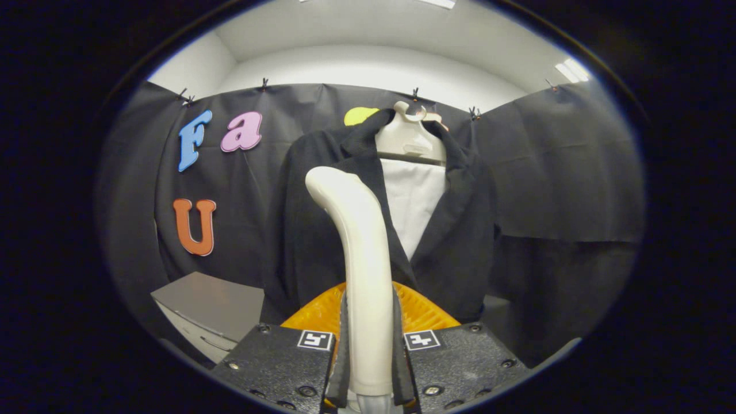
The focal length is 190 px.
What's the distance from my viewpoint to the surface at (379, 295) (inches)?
3.6
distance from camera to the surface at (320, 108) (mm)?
659
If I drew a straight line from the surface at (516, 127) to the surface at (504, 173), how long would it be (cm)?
26.7
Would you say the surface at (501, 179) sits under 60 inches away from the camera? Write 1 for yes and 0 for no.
1
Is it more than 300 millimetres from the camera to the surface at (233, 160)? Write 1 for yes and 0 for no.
1
